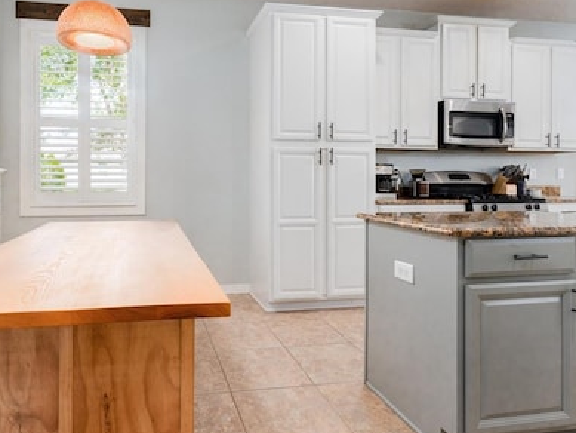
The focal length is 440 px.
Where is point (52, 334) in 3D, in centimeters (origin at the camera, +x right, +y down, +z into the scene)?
(-63, 31, 113)

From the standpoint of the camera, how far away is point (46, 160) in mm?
3638

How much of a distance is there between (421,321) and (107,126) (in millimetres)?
3076

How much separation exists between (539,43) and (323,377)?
13.2ft

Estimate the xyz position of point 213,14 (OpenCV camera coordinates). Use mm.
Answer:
(-706, -1920, 3979)

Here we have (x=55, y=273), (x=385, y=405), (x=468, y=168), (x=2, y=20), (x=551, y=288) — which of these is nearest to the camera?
(x=55, y=273)

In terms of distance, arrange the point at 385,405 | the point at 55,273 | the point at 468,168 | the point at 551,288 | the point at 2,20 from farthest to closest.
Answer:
the point at 468,168, the point at 2,20, the point at 385,405, the point at 551,288, the point at 55,273

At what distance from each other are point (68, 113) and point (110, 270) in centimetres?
288

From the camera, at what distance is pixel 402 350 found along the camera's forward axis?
2.18 meters

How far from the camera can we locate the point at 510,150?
4.88 meters

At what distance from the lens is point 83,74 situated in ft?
12.0

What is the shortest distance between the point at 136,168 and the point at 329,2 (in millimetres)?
2471

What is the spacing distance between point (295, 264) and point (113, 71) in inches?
92.5

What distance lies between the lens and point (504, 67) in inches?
178

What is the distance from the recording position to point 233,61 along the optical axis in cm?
409

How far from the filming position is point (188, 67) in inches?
156

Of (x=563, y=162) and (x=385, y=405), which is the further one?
(x=563, y=162)

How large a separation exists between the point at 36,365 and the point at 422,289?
1.50m

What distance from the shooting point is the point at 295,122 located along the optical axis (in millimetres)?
3638

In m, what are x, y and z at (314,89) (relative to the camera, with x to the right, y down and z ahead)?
(0.21, -1.06, 3.66)

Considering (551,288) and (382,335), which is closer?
(551,288)

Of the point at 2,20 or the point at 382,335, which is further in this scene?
the point at 2,20

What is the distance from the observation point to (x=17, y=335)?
1.11 metres
